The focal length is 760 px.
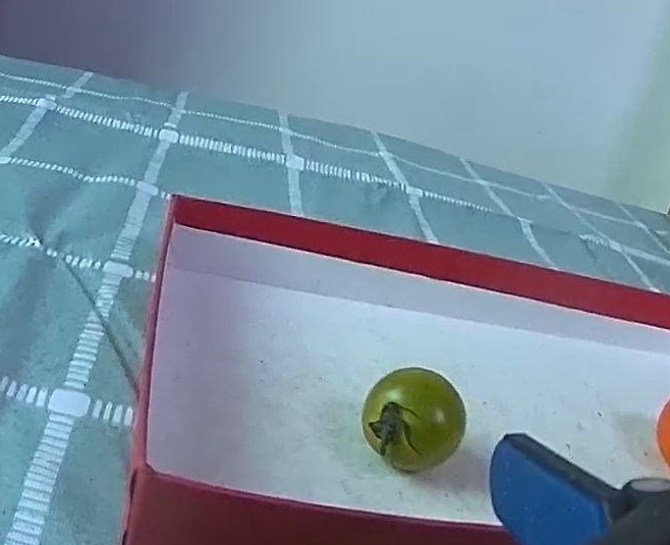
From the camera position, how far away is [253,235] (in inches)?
13.57

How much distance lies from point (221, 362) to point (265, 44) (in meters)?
1.000

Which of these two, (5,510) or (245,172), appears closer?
(5,510)

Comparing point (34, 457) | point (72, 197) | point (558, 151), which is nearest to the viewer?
point (34, 457)

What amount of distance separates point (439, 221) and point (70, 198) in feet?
0.835

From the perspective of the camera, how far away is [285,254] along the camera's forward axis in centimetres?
35.0

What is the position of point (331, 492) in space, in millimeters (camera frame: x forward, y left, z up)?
(232, 0, -69)

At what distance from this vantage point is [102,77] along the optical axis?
0.643 meters

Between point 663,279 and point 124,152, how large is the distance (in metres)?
0.410

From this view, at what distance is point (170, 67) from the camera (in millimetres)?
1227

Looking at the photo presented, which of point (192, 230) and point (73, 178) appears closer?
point (192, 230)

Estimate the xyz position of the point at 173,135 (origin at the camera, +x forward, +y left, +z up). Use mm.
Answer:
(522, 113, 96)

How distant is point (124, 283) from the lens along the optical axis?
316mm

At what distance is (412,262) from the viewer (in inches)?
14.34

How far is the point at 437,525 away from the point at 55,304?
0.177 metres

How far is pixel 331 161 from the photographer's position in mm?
580

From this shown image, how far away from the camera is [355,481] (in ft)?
0.790

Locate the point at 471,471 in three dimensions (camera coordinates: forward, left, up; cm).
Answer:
(26.2, -5.0, -7.0)

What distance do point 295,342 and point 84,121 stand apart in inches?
10.94

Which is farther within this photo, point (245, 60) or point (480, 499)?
point (245, 60)

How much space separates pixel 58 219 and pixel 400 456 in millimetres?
208

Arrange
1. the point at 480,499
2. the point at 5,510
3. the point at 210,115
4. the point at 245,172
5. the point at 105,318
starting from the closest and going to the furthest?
the point at 5,510 < the point at 480,499 < the point at 105,318 < the point at 245,172 < the point at 210,115

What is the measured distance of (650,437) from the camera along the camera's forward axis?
0.322m
